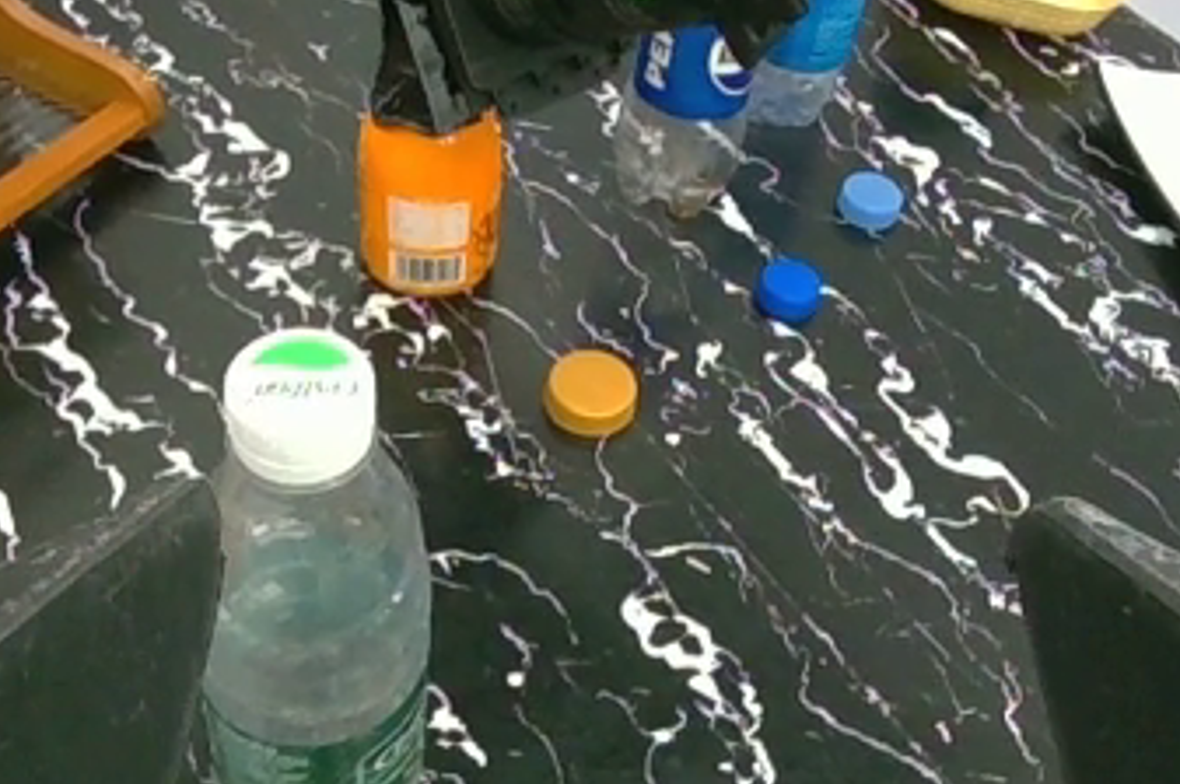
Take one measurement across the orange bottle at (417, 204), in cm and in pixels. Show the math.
True size ≈ 5.9 cm
Edge pixels: (362, 204), (498, 204)
Size in pixels = 498 - 362 = 136 px
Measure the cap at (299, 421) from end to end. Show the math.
True size ≈ 3.4 cm
Edge pixels: (299, 330), (299, 484)
Size in pixels = 484 - 330 = 154 px
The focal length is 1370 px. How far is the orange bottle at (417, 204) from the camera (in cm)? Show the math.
Depth = focal length * true size / size in pixels = 1370 * 5.9 / 136 = 59.4 cm
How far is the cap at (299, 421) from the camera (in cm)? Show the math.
Depth = focal length * true size / size in pixels = 1370 * 3.4 / 154 = 30.2 cm
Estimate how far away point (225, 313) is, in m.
0.61
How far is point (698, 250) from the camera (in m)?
0.68
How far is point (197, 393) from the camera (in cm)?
57.3
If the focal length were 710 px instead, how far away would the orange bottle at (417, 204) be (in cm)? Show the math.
Depth = focal length * true size / size in pixels = 710 * 5.9 / 136 = 30.8 cm
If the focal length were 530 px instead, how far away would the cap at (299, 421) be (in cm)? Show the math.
Depth = focal length * true size / size in pixels = 530 * 3.4 / 154 = 11.7 cm
